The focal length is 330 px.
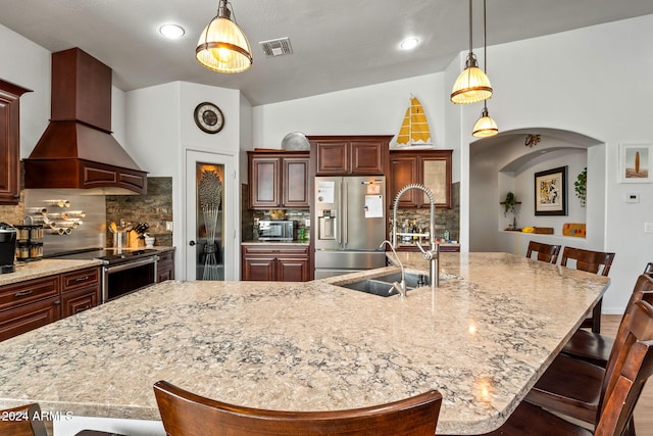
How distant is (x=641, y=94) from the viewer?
3.93m

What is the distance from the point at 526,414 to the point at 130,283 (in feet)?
10.9

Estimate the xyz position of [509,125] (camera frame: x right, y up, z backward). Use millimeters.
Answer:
(2367, 1200, -4203)

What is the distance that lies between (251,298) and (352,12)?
2.85 meters

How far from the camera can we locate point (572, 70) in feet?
13.5

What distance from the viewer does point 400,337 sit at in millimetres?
996

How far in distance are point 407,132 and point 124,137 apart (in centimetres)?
384

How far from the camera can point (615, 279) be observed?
3.96 meters

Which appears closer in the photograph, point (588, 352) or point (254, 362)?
point (254, 362)

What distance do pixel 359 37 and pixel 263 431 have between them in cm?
385

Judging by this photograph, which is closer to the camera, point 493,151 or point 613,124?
point 613,124

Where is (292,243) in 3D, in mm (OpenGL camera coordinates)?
(-475, -355, -4523)

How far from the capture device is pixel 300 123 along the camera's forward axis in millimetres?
5160

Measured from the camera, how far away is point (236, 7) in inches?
109

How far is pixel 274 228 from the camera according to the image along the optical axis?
4.81 meters

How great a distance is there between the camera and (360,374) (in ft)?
2.53

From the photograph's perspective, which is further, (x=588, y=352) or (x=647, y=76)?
(x=647, y=76)

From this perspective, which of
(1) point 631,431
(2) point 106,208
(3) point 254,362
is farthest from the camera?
(2) point 106,208

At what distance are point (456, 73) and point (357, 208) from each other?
7.41 feet

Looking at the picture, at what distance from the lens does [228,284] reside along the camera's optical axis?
178 cm

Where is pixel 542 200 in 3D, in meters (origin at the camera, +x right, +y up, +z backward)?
(3.83, 0.31, -5.77)

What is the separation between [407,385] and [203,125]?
420 centimetres

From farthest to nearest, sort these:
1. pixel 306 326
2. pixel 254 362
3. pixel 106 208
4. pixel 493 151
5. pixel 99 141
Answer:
pixel 493 151 → pixel 106 208 → pixel 99 141 → pixel 306 326 → pixel 254 362
